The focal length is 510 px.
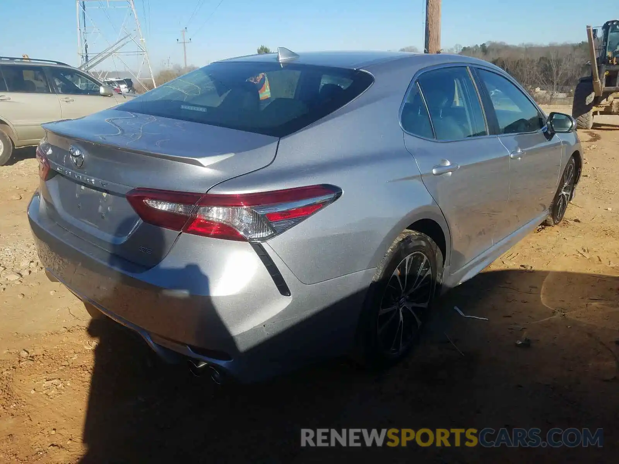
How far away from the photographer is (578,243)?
4.69m

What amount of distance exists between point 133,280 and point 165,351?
1.09 ft

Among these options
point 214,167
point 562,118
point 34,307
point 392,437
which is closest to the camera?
point 214,167

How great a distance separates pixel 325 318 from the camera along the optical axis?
86.4 inches

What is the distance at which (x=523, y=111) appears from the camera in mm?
3965

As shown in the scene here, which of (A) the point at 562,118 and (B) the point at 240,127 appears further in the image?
(A) the point at 562,118

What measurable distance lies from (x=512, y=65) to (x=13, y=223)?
30722mm

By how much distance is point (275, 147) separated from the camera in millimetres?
2109

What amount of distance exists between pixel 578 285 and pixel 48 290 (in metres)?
3.88

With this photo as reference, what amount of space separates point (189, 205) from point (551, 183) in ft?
11.4

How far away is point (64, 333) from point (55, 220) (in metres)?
0.96

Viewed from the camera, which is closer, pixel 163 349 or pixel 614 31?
pixel 163 349

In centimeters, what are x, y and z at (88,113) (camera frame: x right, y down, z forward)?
(-413, -221, 958)

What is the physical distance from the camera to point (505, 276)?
4.04 meters

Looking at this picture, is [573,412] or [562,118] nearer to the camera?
[573,412]

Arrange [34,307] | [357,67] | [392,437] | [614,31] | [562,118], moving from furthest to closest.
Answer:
[614,31] > [562,118] > [34,307] > [357,67] > [392,437]

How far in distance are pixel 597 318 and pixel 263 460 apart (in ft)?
7.76

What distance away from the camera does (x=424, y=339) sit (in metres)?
3.12

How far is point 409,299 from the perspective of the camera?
9.23 ft

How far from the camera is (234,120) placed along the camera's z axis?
2441 millimetres

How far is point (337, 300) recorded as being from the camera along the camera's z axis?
221 centimetres

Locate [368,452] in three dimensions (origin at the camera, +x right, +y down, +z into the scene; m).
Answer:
(0.26, 0.97, 2.24)

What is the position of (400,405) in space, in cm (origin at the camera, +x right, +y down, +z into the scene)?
(45, 85, 252)
